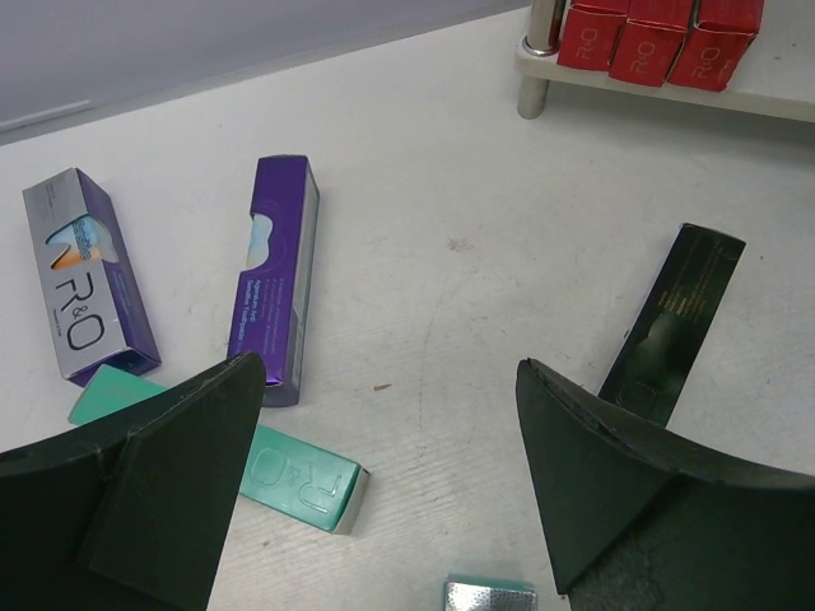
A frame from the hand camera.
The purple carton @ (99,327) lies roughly 28 centimetres from the fingertips.
